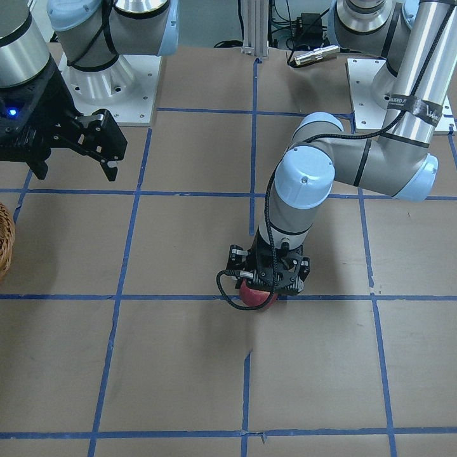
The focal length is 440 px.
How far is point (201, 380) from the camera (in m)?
0.771
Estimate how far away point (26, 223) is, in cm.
90.8
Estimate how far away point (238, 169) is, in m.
1.002
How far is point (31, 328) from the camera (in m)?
0.801
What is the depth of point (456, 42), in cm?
60.0
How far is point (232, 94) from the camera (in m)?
1.114
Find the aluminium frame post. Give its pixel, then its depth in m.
(254, 13), 1.090 m
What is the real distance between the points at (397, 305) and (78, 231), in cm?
66.1
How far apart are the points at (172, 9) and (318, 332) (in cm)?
71.6
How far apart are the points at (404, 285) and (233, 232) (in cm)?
36.1
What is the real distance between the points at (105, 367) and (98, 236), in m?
0.271
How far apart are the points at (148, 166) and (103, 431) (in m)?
0.547
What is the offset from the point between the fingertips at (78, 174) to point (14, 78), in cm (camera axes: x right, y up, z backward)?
2.1, 6.7, 16.9
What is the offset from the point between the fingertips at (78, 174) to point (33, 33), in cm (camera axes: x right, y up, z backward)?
3.9, 10.6, 17.2
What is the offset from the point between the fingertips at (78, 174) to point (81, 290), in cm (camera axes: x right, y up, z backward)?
-11.7, -18.7, -26.2
